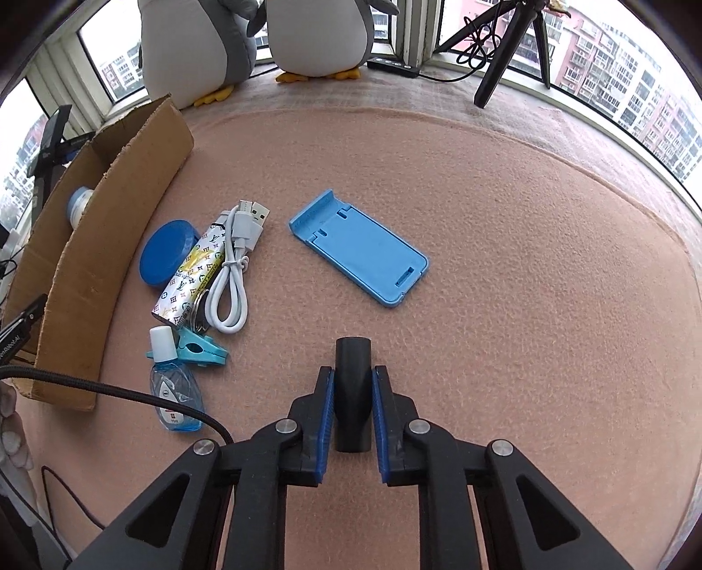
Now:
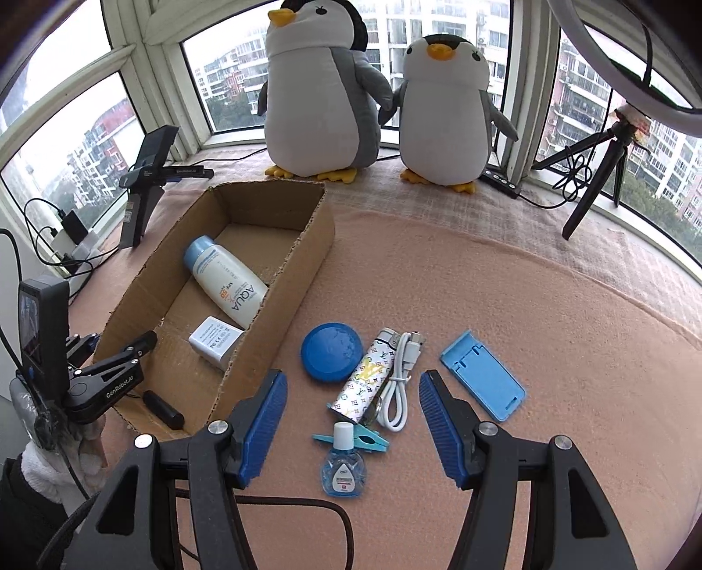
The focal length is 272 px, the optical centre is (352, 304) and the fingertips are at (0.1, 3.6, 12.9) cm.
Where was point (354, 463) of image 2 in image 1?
[175, 380]
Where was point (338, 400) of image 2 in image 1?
[159, 300]
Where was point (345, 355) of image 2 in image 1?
[178, 251]
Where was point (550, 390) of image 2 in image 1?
[473, 259]
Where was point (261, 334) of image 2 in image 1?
[93, 247]
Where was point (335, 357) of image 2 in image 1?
[168, 256]
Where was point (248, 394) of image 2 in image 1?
[92, 319]
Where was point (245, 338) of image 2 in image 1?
[66, 250]
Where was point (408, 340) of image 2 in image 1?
[237, 210]
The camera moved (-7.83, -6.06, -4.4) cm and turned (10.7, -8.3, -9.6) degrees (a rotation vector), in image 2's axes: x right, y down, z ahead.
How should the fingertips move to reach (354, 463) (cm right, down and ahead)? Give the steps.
Match in image 1: (175, 380)
Lens distortion: too large to triangulate
Depth ≈ 15.7 cm
Right of the camera ≈ 0.2 cm
Down from the camera ≈ 10.5 cm
From the fingertips = (right, down, depth) - fingertips = (0.2, 10.5, 15.7) - (0.1, 3.6, 12.9) = (0.1, 6.9, 2.8) cm
Between the fingers? no
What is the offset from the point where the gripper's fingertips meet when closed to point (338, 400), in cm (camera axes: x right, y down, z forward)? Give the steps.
Match in image 1: (159, 300)
Lens distortion: too large to triangulate
Depth ≈ 18.0 cm
Right of the camera ≈ -1.0 cm
Down from the camera ≈ 6.6 cm
From the fingertips = (right, down, depth) - fingertips = (-1.0, 6.6, 18.0) - (0.1, 3.6, 12.9) = (-1.1, 3.0, 5.1) cm
Between the fingers? no
